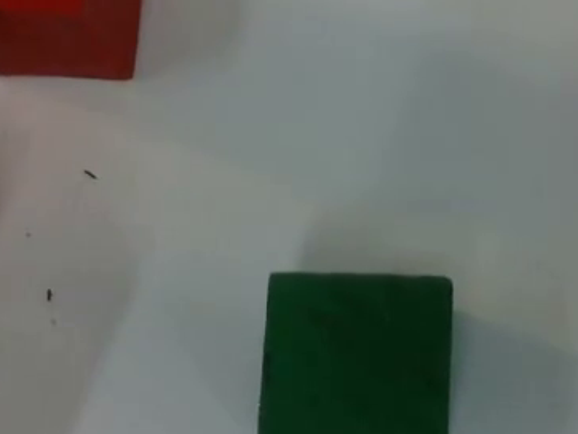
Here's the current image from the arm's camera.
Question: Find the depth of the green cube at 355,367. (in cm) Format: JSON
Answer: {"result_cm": 24.3}

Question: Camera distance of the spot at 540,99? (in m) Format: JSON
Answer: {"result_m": 0.310}

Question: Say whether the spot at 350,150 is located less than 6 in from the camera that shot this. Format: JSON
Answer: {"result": false}

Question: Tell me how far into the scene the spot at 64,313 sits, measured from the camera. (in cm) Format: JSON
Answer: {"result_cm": 31.2}

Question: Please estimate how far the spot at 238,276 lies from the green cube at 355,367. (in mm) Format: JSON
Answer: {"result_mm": 75}

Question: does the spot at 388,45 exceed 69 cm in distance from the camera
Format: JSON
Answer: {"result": false}

